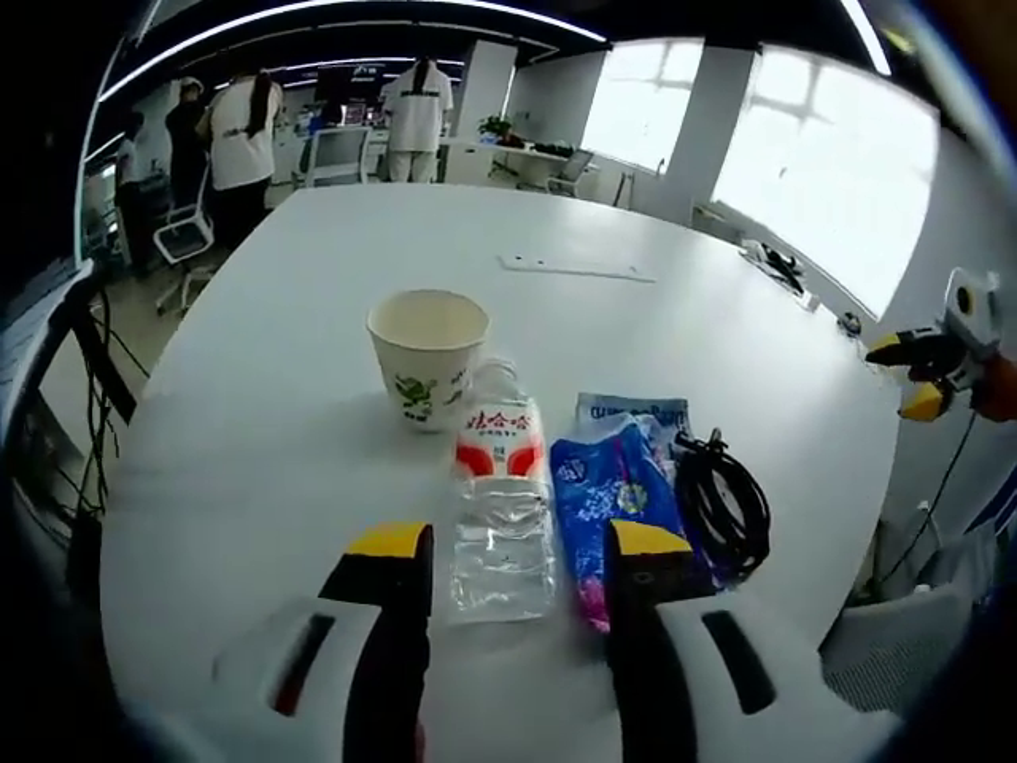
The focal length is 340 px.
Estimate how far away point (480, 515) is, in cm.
15.1
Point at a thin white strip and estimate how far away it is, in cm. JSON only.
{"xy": [576, 269], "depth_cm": 50.3}
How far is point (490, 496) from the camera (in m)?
0.152
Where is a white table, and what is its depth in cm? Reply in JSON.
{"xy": [255, 461], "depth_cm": 17.3}
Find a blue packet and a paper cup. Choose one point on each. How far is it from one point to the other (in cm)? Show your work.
Blue packet: at (614, 507), depth: about 18.6 cm
Paper cup: at (426, 355), depth: about 17.5 cm
Gap across the image: about 13.9 cm
Depth gap = 18.6 - 17.5 = 1.1 cm
Distance = sqrt(gap across the image^2 + depth gap^2) = sqrt(13.9^2 + 1.1^2) = 13.9 cm
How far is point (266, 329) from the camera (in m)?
0.266
